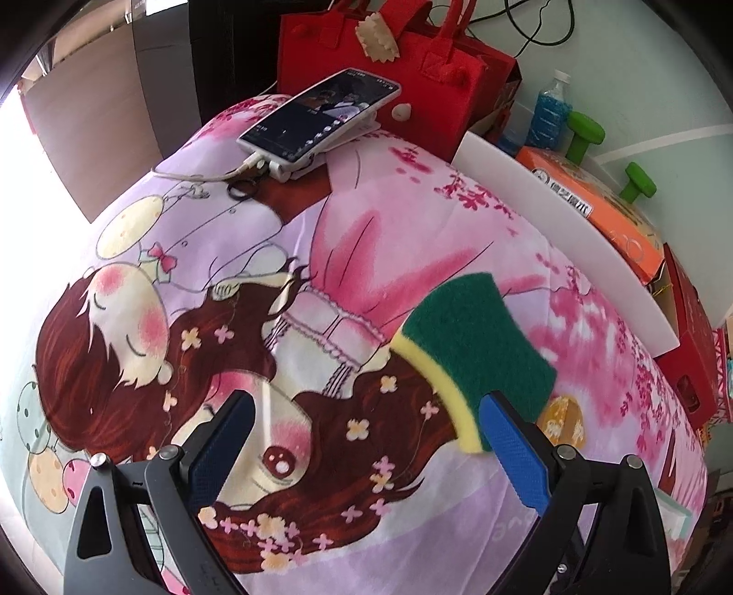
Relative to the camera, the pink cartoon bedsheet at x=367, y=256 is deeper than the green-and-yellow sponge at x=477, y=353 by 47 millimeters.
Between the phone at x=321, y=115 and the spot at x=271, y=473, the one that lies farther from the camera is the phone at x=321, y=115.
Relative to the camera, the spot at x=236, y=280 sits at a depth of 160 millimeters.
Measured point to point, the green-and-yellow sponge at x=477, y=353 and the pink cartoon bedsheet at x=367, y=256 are 97 millimeters apart.
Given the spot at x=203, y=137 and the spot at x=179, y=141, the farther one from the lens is the spot at x=179, y=141.
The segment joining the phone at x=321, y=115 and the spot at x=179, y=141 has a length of 405 millimeters.
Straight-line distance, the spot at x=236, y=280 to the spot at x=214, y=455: 114 millimeters.
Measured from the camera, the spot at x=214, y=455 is 73 millimeters away.
